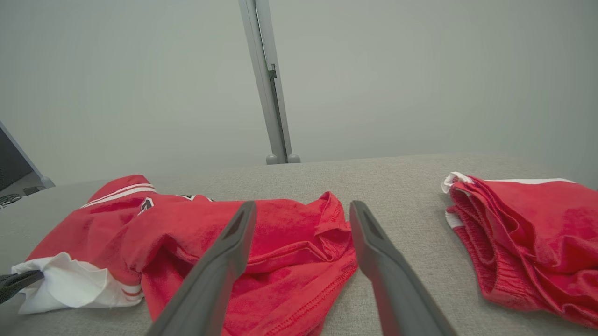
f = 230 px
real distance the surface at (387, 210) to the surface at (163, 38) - 28.1 inches.
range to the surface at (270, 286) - 6.8 inches.
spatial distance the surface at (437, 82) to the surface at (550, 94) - 11.5 inches.
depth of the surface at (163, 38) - 23.9 inches.
